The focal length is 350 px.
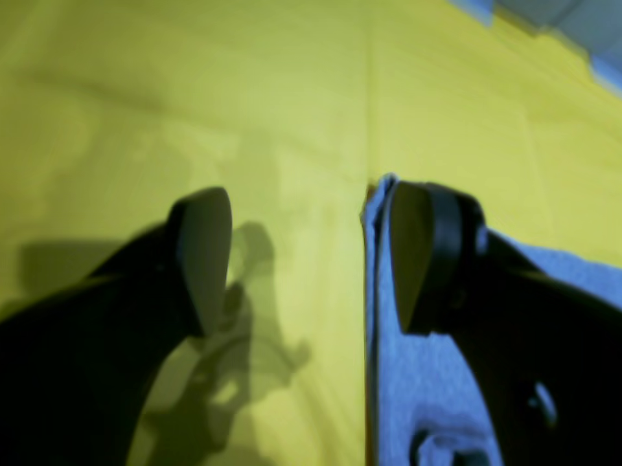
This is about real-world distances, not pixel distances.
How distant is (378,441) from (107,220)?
19.8 cm

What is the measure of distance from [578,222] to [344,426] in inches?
13.28

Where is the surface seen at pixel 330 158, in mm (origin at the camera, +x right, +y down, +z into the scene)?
(15, -58, 272)

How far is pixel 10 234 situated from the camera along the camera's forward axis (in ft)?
0.591

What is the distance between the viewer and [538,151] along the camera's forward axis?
390 millimetres

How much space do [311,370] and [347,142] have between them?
0.175 m

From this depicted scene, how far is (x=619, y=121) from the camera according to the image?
1.647 feet

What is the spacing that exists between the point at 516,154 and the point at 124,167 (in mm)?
370

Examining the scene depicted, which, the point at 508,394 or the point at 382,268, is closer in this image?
the point at 508,394

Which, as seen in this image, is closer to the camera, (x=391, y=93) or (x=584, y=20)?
(x=391, y=93)

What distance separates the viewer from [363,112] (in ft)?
0.998

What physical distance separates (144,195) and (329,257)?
12.1cm

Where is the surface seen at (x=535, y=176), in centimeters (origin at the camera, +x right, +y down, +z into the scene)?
(23.9, -6.0, 36.9)

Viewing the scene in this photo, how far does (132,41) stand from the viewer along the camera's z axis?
25.4cm

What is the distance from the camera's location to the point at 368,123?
11.90 inches

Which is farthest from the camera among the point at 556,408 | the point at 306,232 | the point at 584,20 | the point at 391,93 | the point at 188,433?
the point at 584,20

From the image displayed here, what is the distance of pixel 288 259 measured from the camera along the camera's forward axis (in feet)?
0.751

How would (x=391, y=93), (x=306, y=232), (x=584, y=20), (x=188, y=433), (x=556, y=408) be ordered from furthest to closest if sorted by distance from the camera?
(x=584, y=20) → (x=391, y=93) → (x=306, y=232) → (x=188, y=433) → (x=556, y=408)

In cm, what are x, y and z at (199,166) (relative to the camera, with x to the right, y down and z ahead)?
(-7.2, -4.3, 23.1)

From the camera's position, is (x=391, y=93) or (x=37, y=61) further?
(x=391, y=93)

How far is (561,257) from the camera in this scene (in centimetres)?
32.3

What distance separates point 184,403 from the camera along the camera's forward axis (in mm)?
179

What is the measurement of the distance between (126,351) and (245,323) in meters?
0.137
